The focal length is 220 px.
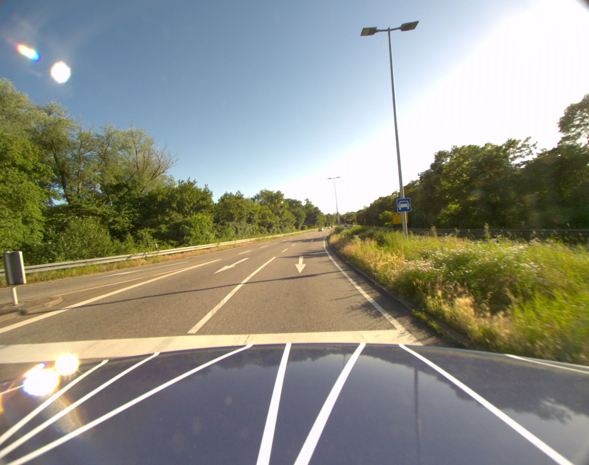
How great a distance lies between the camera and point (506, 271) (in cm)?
449

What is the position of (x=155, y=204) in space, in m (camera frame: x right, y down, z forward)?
(-19.76, -3.95, 30.64)

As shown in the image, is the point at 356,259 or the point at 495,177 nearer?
the point at 356,259

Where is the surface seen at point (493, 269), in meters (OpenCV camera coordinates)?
(4.21, 0.78, 4.77)

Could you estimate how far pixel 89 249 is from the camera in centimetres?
1669

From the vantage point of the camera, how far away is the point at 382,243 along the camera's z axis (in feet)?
37.8

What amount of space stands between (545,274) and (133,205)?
126 ft

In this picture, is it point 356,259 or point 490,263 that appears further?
point 356,259

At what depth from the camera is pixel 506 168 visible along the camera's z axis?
66.8ft

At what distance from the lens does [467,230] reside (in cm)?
2159

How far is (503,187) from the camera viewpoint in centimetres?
1938

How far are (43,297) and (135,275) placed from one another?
338 cm

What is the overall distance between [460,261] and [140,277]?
11411mm

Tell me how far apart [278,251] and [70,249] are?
49.1 feet

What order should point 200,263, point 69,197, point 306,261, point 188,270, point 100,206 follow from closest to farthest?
point 188,270, point 306,261, point 200,263, point 69,197, point 100,206

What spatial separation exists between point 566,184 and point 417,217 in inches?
881

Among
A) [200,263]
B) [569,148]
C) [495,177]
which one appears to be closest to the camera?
[200,263]

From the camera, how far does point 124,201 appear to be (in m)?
29.0

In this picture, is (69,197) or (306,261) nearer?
(306,261)

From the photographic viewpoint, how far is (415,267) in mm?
6232

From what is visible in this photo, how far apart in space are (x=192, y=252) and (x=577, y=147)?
5707cm

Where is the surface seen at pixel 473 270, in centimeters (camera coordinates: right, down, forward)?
(390, 84, 491)

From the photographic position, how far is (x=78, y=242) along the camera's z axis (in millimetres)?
15851
